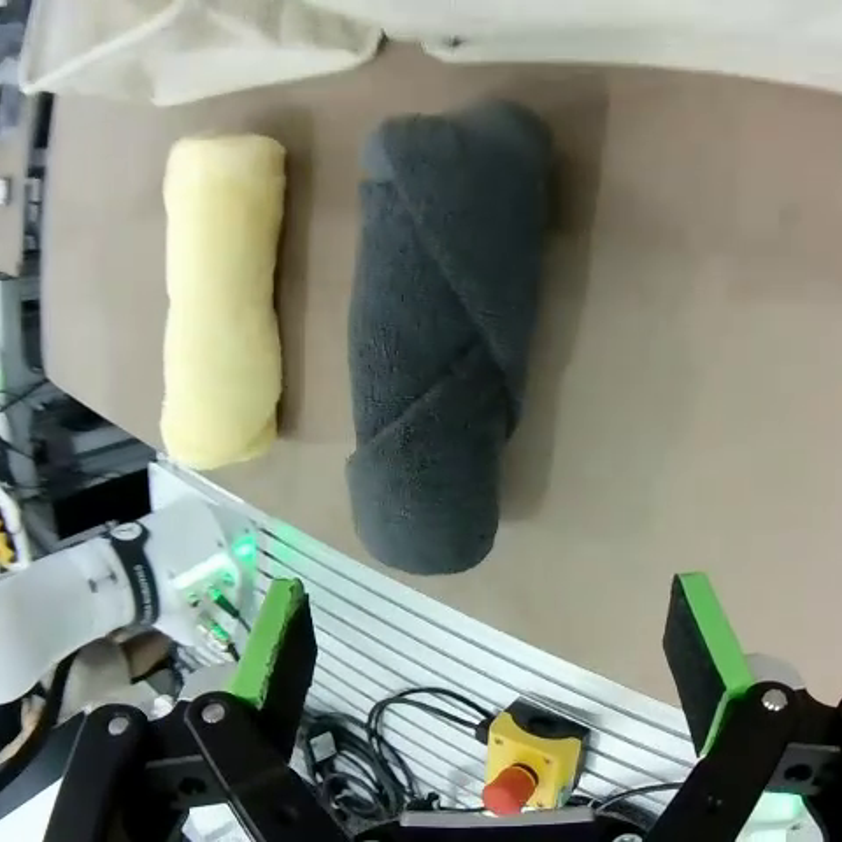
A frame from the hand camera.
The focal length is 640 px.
- how far between the emergency stop button seen at (521, 774) and the grey towel seen at (442, 332)
[a] 407 mm
[b] 706 mm
- a
- How wide is the grey towel seen at (442, 332), for grasping purposes?
[a] 81 mm
[b] 114 mm
[c] 58 mm
[d] 160 mm
- a
- What is the distance between the camera and the emergency stop button seen at (521, 774)?
[a] 108 mm
[b] 231 mm
[c] 495 mm
[d] 1059 mm
- c
